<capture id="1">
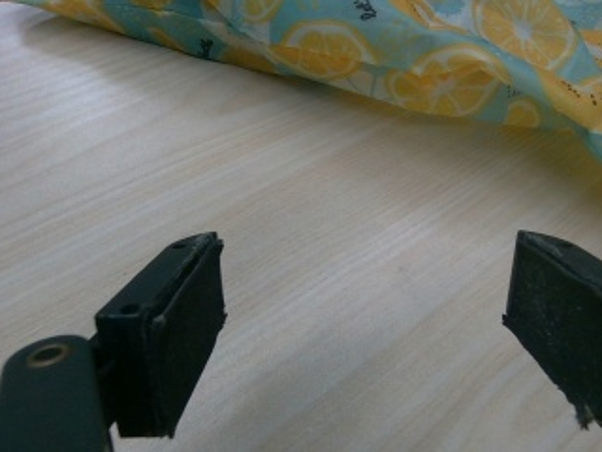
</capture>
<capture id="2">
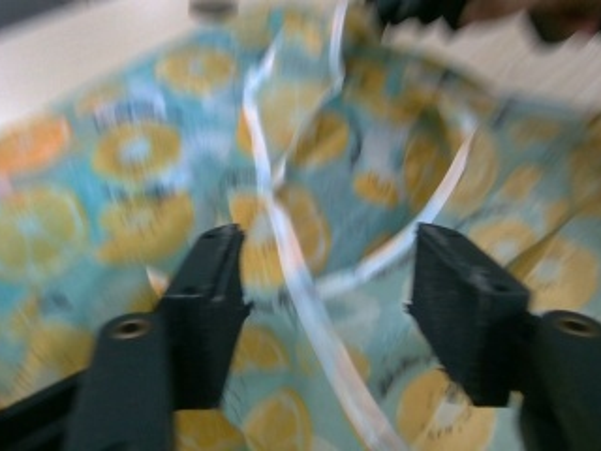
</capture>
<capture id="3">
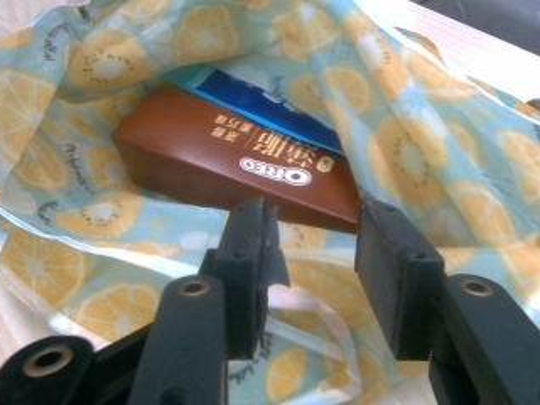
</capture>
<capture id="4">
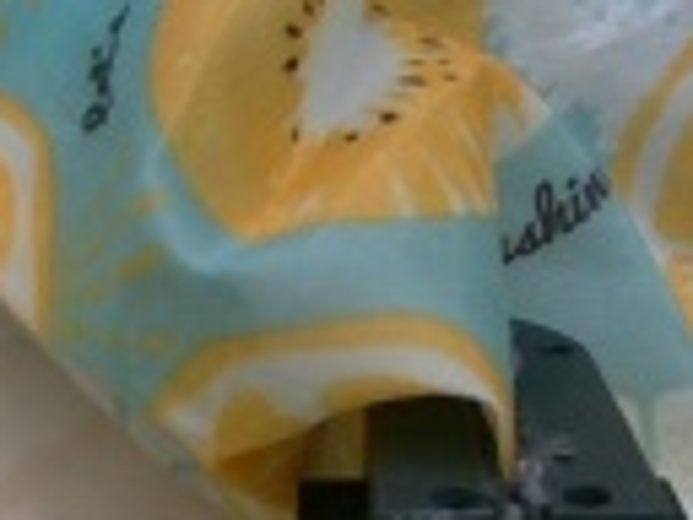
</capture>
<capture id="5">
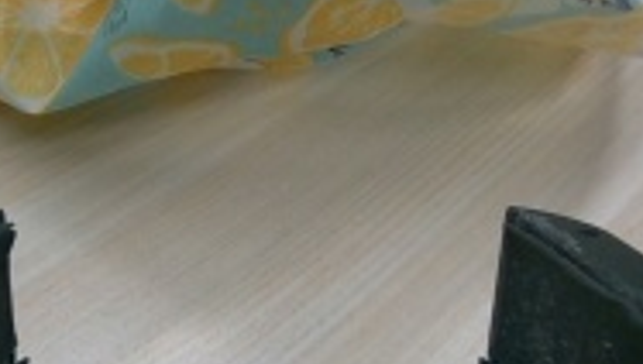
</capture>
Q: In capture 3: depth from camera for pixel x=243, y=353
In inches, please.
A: around 3.1 inches
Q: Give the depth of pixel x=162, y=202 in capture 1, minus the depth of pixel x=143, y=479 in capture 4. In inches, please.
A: 1.6 inches
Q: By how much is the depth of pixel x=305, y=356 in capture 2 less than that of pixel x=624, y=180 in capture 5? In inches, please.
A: 2.1 inches
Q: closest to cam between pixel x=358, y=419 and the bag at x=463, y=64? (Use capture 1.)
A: pixel x=358, y=419
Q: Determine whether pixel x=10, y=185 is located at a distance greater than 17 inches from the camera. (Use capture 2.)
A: no
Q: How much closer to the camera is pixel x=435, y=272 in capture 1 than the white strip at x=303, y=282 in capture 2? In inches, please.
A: 1.4 inches
